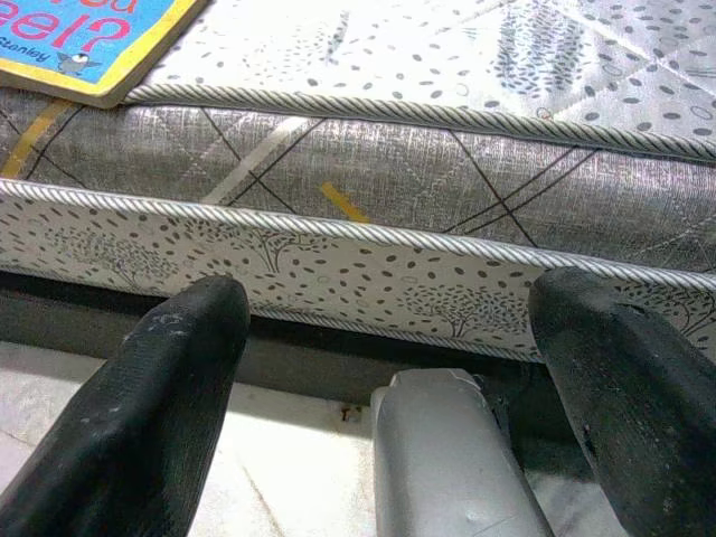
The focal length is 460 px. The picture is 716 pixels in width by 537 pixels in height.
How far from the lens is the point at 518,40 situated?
0.280 m

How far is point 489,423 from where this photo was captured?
0.713ft

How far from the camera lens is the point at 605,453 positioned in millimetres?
72

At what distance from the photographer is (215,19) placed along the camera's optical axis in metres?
0.303

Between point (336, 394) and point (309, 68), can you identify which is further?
point (336, 394)

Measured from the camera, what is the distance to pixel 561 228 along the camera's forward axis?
9.85 inches

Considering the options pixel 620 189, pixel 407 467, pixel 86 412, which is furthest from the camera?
pixel 620 189

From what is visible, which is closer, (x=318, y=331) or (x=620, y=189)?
(x=620, y=189)

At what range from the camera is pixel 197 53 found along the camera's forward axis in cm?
28.3

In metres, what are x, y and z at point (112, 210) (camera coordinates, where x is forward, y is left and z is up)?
(0.321, 0.176, 0.042)

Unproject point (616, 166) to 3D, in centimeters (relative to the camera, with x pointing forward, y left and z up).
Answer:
(23.2, -13.2, 5.4)

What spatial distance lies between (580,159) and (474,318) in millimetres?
139

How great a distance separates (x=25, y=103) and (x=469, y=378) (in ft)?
1.038

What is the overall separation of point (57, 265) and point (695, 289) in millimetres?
488

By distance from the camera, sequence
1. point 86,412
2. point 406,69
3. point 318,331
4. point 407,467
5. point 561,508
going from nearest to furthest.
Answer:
point 86,412 → point 407,467 → point 406,69 → point 318,331 → point 561,508

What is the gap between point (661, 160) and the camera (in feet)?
0.753

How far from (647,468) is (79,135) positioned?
0.327 metres

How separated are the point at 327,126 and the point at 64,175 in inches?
7.52

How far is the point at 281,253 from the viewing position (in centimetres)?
31.8

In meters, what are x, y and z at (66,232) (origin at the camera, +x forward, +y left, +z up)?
(0.356, 0.231, 0.031)

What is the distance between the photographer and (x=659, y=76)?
25.8 centimetres

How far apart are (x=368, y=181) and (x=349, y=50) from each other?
0.088 metres

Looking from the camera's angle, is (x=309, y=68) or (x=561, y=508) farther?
(x=561, y=508)
